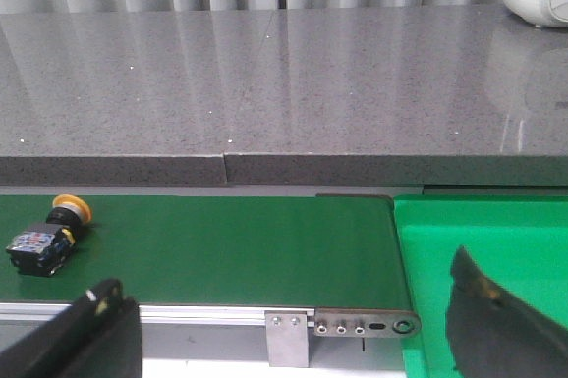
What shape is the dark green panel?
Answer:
It looks rectangular.
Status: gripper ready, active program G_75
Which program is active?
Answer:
The active program is G_75.
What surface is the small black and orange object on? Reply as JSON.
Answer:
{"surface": "flat dark green panel"}
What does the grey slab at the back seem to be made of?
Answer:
It looks like polished, speckled stone, such as granite.
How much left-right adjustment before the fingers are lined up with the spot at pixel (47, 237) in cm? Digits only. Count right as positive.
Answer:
-20.7
